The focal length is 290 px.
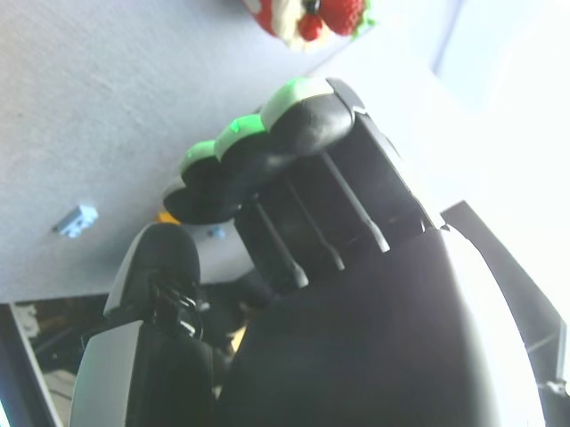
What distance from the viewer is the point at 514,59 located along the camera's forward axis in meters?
0.322

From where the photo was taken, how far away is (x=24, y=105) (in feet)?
0.525

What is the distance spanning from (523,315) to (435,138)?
529 millimetres

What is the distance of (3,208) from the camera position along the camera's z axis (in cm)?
20.9

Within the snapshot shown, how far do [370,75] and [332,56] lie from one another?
4.0 centimetres

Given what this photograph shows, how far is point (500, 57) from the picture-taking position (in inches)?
13.07

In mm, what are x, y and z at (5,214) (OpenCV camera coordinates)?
(-226, -9, 216)

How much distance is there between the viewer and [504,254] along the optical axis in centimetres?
59.9

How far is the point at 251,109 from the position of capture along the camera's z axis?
0.901 ft

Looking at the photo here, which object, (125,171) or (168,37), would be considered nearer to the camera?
(168,37)

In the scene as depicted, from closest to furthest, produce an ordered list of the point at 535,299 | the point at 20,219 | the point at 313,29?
1. the point at 313,29
2. the point at 20,219
3. the point at 535,299

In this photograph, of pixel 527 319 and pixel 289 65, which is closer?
pixel 289 65

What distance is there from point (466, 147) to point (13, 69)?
0.968 feet

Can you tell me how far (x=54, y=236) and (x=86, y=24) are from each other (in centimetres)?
20.6

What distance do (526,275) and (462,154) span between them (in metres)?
0.488

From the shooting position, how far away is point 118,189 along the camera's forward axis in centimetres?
26.4

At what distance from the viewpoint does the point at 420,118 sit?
248mm

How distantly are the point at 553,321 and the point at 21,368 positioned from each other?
0.961 m

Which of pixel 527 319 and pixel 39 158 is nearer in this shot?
pixel 39 158

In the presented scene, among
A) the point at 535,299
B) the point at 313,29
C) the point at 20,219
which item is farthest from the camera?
the point at 535,299

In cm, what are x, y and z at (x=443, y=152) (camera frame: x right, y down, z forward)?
(11.4, -6.1, 24.0)

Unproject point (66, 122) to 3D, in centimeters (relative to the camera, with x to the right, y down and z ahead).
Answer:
(-15.1, -6.7, 18.3)

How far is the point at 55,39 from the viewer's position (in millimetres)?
143
